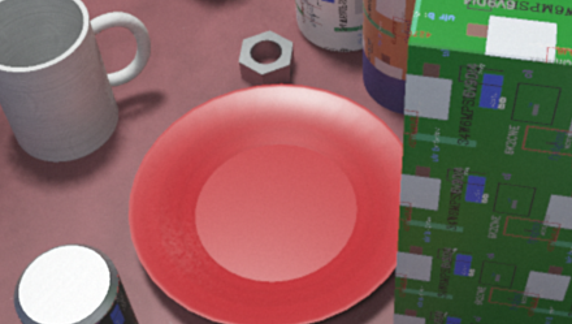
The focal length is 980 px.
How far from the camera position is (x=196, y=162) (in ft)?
2.314

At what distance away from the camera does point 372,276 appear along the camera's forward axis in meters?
0.632

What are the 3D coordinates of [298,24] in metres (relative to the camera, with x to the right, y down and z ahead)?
(0.010, -0.110, 0.778)

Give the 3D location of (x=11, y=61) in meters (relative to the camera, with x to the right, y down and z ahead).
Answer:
(-0.197, -0.072, 0.719)

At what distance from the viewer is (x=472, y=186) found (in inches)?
17.55

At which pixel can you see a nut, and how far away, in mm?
(264,50), 763 mm

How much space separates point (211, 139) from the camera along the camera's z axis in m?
0.713

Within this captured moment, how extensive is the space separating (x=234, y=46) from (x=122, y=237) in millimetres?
186

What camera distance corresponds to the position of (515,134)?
0.408 metres

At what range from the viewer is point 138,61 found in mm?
726

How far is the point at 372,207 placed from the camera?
67.4 cm

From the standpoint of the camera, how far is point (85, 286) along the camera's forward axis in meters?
0.511
